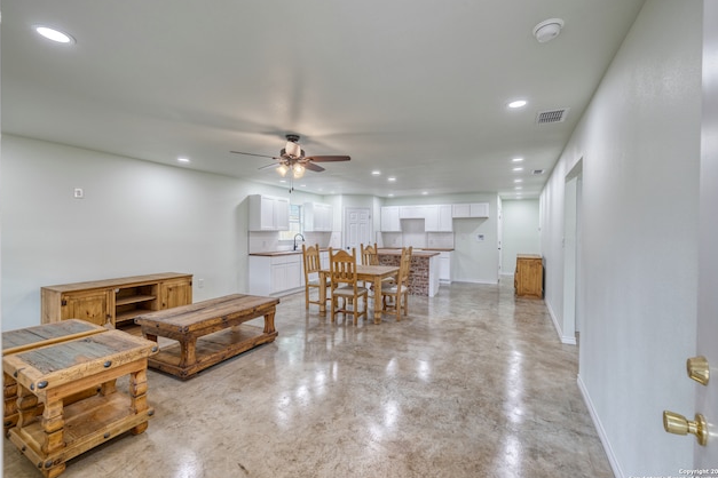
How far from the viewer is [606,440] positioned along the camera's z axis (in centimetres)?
190

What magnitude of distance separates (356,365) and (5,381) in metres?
2.53

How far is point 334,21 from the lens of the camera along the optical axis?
1564mm

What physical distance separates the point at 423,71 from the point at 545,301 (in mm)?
5324

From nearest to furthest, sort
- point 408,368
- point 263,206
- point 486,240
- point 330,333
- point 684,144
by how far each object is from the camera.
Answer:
point 684,144
point 408,368
point 330,333
point 263,206
point 486,240

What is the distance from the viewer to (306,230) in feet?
26.3

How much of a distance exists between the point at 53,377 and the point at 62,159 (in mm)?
3371

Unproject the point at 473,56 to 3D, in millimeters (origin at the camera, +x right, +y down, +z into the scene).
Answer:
(694, -1104, 1875)

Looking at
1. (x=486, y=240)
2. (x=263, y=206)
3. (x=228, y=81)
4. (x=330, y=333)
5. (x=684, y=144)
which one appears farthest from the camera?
(x=486, y=240)

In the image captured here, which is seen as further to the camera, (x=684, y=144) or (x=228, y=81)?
(x=228, y=81)

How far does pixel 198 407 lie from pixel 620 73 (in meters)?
3.57

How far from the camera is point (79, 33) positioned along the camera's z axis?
1670 mm

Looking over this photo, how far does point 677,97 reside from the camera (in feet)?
3.76

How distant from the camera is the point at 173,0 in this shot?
1.43m

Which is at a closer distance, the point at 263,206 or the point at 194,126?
the point at 194,126

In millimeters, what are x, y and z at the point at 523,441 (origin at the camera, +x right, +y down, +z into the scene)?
(1059, 1304, 1990)

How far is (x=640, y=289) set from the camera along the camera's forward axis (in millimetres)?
1437

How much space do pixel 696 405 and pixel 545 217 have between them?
6300 millimetres

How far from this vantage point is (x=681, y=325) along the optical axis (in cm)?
109

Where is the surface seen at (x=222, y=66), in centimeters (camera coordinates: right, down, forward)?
(-87, -111, 200)

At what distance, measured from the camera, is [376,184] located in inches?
273

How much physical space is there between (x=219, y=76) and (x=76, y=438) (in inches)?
94.3

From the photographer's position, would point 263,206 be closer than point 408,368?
No
